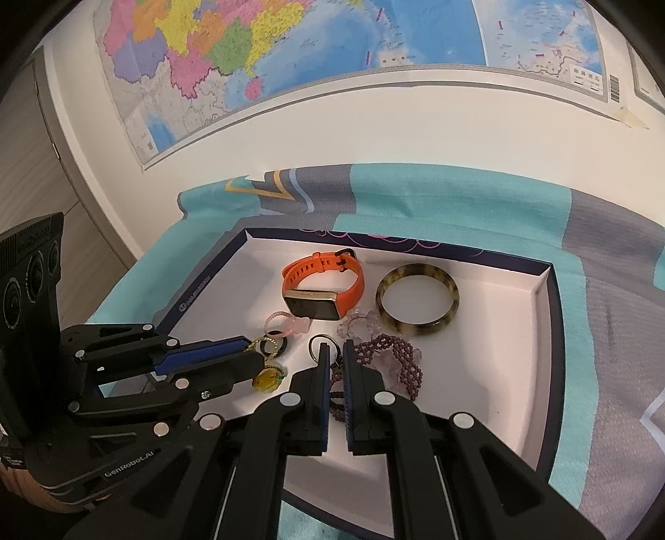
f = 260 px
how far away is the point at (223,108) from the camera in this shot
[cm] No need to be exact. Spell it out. twenty-nine centimetres
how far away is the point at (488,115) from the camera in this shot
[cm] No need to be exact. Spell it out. seventeen centimetres
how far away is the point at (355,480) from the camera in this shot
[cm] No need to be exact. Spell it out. eleven centimetres
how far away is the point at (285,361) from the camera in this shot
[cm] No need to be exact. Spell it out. seventeen centimetres
